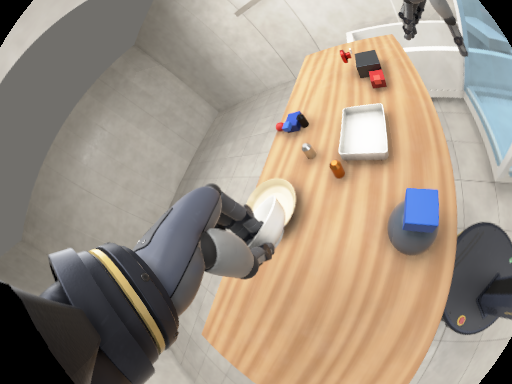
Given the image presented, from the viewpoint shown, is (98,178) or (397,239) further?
(98,178)

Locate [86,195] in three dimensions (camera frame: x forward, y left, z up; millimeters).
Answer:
(2031, 2881, -60)

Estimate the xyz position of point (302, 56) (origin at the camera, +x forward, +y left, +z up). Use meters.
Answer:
(1.970, -0.670, 1.952)

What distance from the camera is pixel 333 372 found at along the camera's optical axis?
0.604 ft

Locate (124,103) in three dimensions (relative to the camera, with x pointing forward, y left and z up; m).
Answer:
(2.366, 2.446, 1.646)

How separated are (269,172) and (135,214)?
3.18 m

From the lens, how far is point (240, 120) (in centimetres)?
286.9

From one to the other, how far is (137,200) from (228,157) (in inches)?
75.31

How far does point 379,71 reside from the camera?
0.38 meters

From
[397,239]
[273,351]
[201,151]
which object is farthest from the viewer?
[201,151]

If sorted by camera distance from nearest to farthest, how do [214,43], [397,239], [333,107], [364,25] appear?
1. [397,239]
2. [333,107]
3. [364,25]
4. [214,43]

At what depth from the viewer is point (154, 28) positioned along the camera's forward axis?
71.42 inches

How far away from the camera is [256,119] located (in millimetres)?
2521

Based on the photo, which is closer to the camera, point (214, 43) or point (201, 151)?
point (214, 43)

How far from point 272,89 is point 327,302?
3152mm

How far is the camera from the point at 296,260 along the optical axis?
363mm

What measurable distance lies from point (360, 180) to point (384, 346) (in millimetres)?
345

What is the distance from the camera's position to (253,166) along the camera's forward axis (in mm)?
2022

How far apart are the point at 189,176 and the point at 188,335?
8.641 feet

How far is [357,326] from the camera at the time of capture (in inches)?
8.49

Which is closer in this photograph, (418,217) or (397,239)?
(418,217)

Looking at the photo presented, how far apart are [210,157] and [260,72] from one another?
1.70 meters

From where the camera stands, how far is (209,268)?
0.10m
